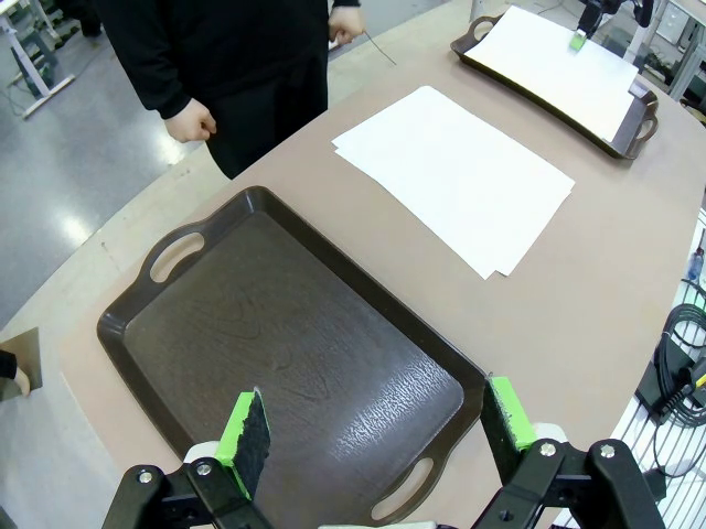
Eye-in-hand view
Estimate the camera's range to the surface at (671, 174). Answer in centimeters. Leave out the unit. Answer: 54.1
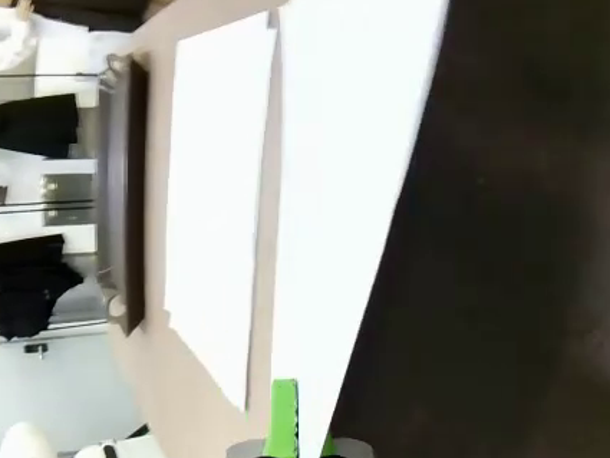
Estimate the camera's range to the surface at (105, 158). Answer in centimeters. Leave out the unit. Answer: 87.1
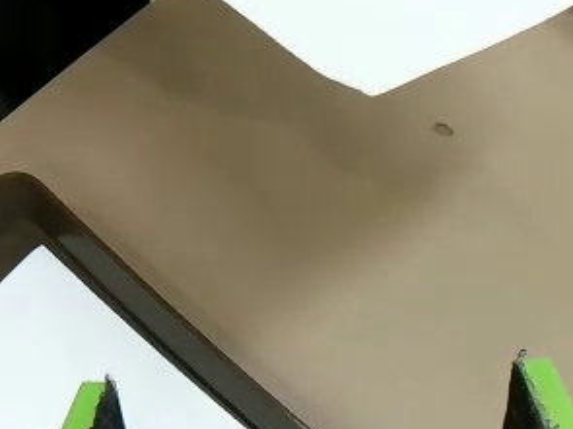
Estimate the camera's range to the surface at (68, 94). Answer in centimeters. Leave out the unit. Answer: 49.6
